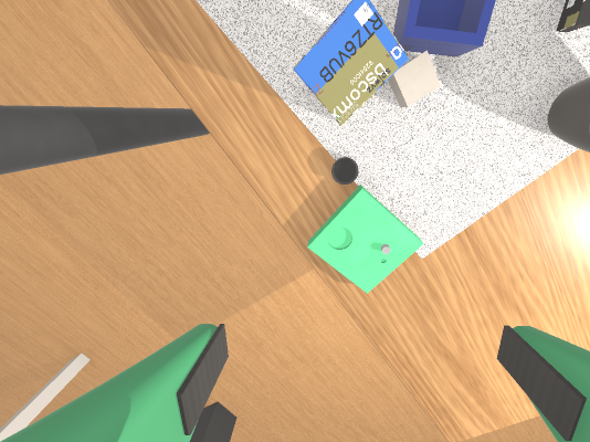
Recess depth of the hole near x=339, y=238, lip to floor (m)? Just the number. 0.004
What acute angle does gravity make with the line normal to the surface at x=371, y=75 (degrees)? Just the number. 0
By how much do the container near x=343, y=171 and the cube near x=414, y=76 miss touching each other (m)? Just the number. 0.078
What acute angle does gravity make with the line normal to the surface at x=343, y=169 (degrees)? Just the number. 0
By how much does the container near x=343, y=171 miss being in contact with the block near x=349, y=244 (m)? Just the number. 0.013
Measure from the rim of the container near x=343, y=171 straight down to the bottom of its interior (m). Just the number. 0.011
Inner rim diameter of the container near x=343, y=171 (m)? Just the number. 0.030
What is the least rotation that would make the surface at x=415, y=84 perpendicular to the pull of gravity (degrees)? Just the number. 0
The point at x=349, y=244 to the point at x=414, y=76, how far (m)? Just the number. 0.205
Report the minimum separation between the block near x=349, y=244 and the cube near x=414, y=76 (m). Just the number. 0.100
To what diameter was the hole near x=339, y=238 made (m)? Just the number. 0.034
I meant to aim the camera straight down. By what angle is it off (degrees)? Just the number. 21
